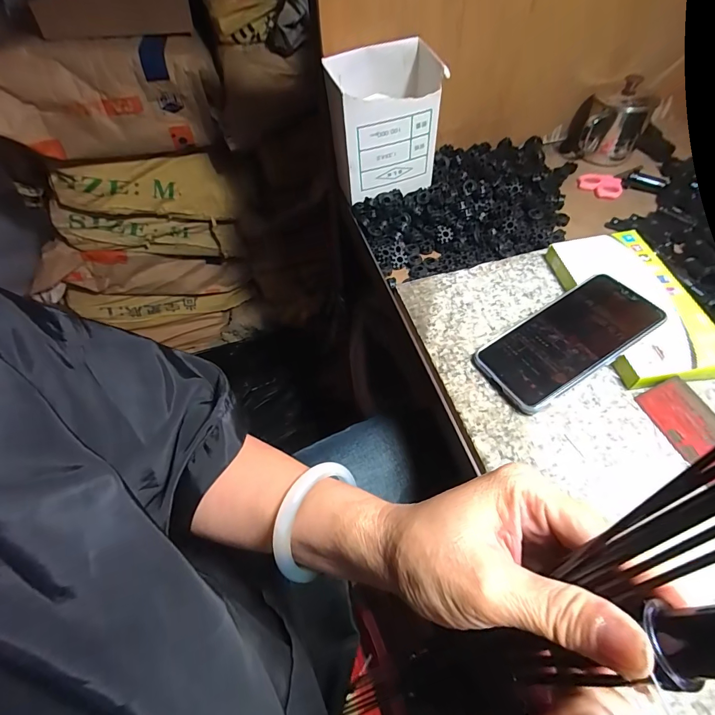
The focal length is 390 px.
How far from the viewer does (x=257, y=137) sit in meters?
0.820

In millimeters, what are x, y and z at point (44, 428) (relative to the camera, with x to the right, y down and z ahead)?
(-131, 30, 163)

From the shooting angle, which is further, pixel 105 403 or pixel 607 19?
pixel 607 19

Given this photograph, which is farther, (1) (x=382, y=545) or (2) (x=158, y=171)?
(2) (x=158, y=171)

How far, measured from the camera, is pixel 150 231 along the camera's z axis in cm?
97.3

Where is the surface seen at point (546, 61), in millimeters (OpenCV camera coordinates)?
(245, -382, 503)

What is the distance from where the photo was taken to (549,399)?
0.323 metres

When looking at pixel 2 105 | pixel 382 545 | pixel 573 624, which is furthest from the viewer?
pixel 2 105

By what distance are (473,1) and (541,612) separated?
588 millimetres

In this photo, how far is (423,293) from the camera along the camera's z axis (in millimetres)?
419

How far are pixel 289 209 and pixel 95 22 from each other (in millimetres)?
473

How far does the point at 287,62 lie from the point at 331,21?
435 mm

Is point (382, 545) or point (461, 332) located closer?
point (382, 545)

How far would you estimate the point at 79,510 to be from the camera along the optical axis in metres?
0.162

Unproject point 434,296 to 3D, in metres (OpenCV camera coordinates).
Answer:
(0.082, -0.065, 0.416)

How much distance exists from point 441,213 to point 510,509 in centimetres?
40.8

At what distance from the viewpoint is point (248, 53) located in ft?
2.558

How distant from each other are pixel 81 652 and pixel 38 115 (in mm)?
933

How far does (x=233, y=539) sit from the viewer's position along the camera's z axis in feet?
0.812

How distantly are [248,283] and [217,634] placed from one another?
1110 mm

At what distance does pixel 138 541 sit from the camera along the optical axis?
167 millimetres

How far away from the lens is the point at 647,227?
49.1cm

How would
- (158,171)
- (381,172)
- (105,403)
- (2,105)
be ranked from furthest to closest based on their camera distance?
(158,171) → (2,105) → (381,172) → (105,403)
